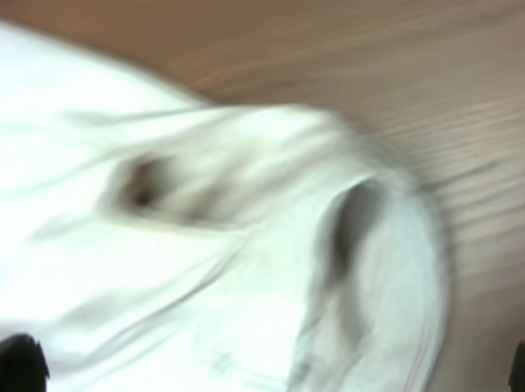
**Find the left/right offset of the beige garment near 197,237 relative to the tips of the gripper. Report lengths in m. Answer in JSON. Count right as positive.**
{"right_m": -0.06}

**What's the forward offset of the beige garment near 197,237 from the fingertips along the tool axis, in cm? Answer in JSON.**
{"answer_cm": 22}

